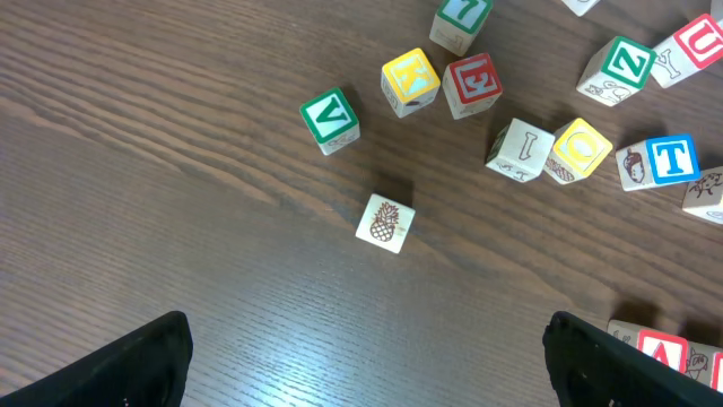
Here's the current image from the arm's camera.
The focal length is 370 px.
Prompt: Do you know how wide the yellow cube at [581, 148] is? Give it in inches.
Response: 1.5 inches

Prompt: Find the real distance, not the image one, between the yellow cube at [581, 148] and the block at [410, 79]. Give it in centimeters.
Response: 11.9 centimeters

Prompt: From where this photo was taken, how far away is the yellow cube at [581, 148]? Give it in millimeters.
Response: 236 millimeters

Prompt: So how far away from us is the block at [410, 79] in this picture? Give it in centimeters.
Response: 24.2 centimeters

